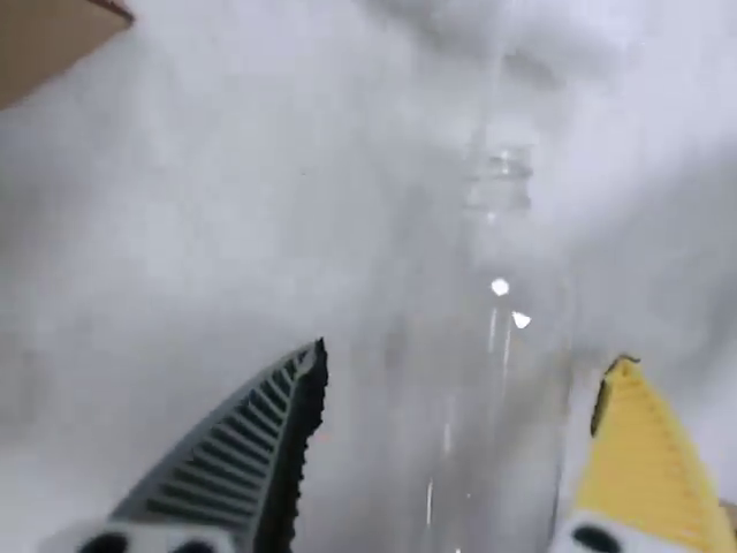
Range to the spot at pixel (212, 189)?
12.2 cm.
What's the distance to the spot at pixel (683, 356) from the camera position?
14.5 cm.
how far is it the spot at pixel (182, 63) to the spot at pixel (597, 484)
11.7 cm.
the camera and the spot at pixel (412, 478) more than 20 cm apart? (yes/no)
No.
